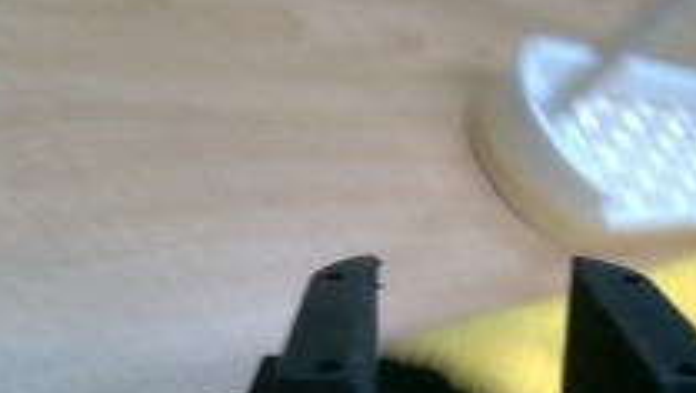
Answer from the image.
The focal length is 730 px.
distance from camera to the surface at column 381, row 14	25 cm
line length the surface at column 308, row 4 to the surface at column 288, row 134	6 cm
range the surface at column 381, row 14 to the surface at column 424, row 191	7 cm
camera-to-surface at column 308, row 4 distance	23 cm
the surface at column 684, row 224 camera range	27 cm
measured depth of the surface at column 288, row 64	21 cm
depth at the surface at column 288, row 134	19 cm
